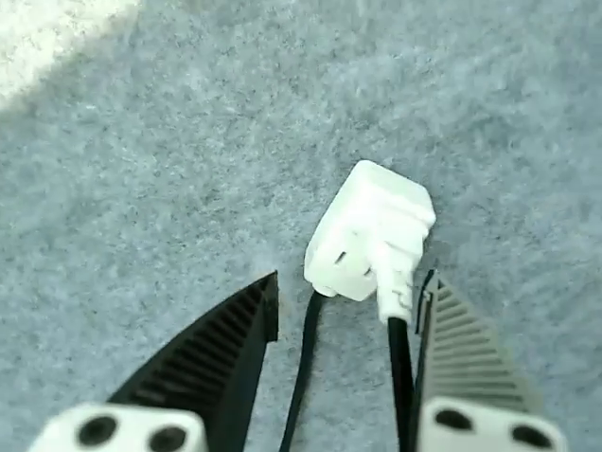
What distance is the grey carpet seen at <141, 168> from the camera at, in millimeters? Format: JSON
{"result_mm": 158}

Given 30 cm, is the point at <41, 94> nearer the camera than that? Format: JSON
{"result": true}

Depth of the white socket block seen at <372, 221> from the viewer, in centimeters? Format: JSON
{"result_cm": 14.0}

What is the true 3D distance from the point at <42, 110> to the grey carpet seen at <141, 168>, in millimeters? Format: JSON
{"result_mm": 38}

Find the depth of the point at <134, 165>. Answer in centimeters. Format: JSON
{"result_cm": 15.8}

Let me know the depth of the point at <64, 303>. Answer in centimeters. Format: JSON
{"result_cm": 18.7}

